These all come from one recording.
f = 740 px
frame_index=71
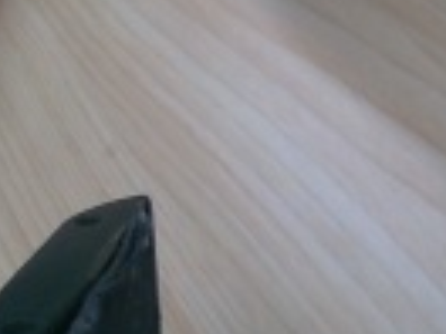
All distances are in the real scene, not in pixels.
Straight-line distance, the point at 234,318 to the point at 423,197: 6 cm.
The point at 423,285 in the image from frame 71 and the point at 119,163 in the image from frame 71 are 8 cm apart.
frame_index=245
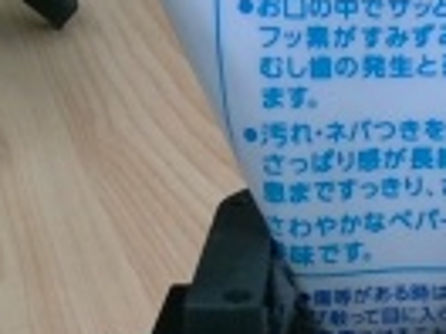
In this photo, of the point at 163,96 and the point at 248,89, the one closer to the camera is the point at 248,89.
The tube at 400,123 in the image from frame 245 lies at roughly 8 cm from the camera.
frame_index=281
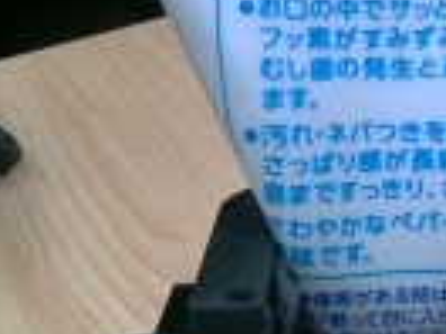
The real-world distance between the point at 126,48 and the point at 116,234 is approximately 19 cm.
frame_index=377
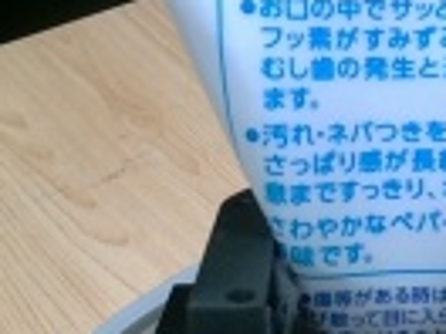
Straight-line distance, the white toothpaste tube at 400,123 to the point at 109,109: 39 cm.
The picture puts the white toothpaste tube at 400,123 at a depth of 8 cm.
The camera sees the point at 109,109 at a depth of 46 cm.
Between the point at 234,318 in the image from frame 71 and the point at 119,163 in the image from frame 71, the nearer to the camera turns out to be the point at 234,318 in the image from frame 71.
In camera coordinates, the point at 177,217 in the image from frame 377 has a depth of 39 cm.
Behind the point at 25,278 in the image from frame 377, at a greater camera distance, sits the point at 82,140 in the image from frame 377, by 8 cm.
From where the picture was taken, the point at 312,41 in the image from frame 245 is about 8 cm away.
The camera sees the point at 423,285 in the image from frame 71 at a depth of 17 cm.
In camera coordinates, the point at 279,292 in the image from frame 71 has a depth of 17 cm.
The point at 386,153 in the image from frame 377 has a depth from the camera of 8 cm.
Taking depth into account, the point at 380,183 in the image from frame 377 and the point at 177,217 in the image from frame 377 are 32 cm apart.
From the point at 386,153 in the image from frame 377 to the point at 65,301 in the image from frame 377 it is 30 cm.
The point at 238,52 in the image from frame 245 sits 8 cm from the camera.
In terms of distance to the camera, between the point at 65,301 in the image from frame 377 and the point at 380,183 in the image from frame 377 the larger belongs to the point at 65,301 in the image from frame 377.
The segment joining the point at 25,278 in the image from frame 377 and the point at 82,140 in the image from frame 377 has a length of 10 cm.
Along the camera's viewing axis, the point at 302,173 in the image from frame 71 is 19 cm out.
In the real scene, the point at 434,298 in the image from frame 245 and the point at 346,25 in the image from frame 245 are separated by 3 cm, point to point.
